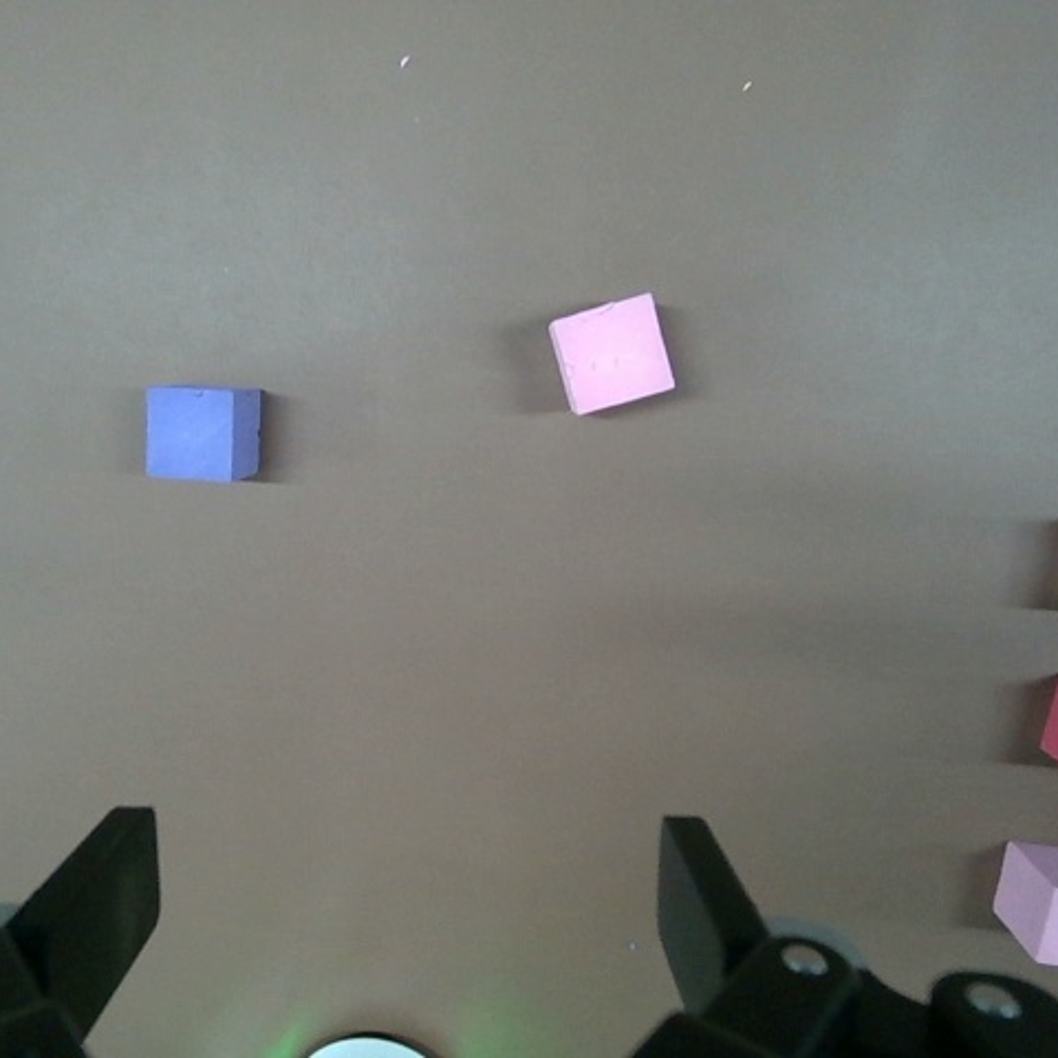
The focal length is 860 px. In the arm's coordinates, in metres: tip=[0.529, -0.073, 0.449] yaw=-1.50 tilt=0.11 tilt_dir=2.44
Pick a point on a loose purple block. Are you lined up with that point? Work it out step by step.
Loose purple block: at (201, 430)
Where the gripper would land: (498, 519)
Error right in the picture ≈ -0.191 m
Error up in the picture ≈ 0.068 m
Picture right, in the arm's axes = (cos(yaw), sin(yaw)) = (cos(-1.50), sin(-1.50)) = (0.071, -0.997)
Picture up, in the arm's axes = (-sin(yaw), cos(yaw)) = (0.997, 0.071)
Move = error right × picture right + error up × picture up = -0.191 × (0.071, -0.997) + 0.068 × (0.997, 0.071) = (0.054, 0.195) m
Goal = tip + move = (0.529, -0.073) + (0.054, 0.195) = (0.583, 0.122) m
Distance to move = √(0.054² + 0.195²) = 0.202 m
Lined up (within 0.02 m)? 0.202 ≥ 0.02, so no
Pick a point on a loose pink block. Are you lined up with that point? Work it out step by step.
Loose pink block: at (613, 353)
Where the gripper would land: (498, 519)
Error right in the picture ≈ 0.074 m
Error up in the picture ≈ 0.111 m
Picture right, in the arm's axes = (cos(yaw), sin(yaw)) = (cos(-1.50), sin(-1.50)) = (0.071, -0.997)
Picture up, in the arm's axes = (-sin(yaw), cos(yaw)) = (0.997, 0.071)
Move = error right × picture right + error up × picture up = 0.074 × (0.071, -0.997) + 0.111 × (0.997, 0.071) = (0.116, -0.066) m
Goal = tip + move = (0.529, -0.073) + (0.116, -0.066) = (0.645, -0.139) m
Distance to move = √(0.116² + (-0.066)²) = 0.133 m
Lined up (within 0.02 m)? 0.133 ≥ 0.02, so no
